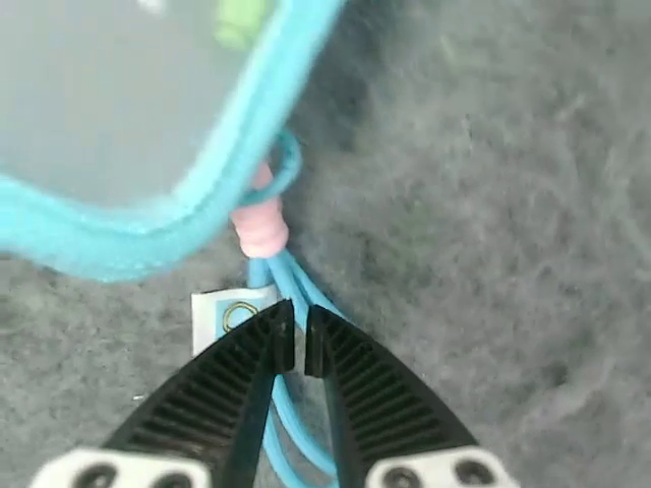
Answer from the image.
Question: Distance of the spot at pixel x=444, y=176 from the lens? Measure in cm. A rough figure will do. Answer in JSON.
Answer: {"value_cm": 15}

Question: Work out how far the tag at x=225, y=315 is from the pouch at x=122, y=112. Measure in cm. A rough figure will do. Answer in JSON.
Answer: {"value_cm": 7}

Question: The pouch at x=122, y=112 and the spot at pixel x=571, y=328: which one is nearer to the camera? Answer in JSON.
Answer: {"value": "pouch at x=122, y=112"}

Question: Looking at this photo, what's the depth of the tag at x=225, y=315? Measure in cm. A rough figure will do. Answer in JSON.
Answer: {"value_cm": 16}

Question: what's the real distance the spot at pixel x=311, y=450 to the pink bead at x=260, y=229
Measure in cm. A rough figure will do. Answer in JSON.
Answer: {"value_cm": 8}

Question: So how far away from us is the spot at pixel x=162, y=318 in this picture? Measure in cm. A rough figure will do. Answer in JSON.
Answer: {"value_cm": 16}

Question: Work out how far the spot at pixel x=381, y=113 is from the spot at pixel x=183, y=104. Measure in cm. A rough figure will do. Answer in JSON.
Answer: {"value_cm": 6}

